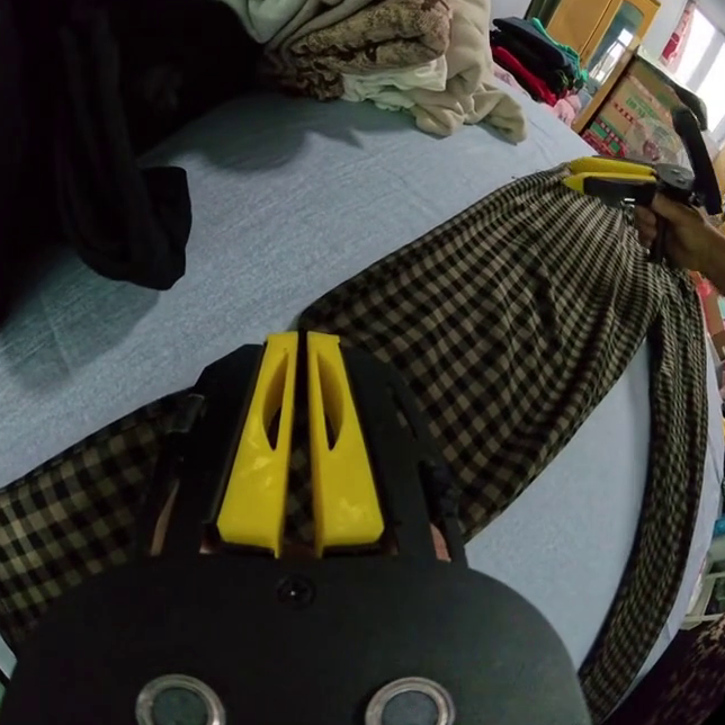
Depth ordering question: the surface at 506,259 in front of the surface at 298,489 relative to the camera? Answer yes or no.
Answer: No.
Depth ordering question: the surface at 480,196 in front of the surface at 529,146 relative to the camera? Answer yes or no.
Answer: Yes.
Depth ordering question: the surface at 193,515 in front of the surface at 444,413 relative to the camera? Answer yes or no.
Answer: Yes.
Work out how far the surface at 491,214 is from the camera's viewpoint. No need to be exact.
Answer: 28 cm.
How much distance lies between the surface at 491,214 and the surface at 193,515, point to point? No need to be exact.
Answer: 33 cm.
